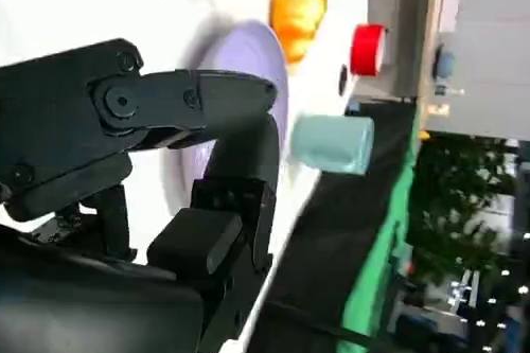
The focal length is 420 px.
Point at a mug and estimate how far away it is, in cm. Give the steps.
Location: (331, 143)
Opposite edges: (329, 171), (334, 116)
Apparent size = sqrt((334 - 329)^2 + (171 - 116)^2) = 55 px
Actual size: about 7.6 cm
Depth = focal length * actual size / apparent size = 420 * 7.6 / 55 = 58.0 cm
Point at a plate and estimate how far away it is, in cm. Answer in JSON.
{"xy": [249, 48], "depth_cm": 38.5}
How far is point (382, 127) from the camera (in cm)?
114.6
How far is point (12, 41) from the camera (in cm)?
19.3
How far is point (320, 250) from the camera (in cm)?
99.1
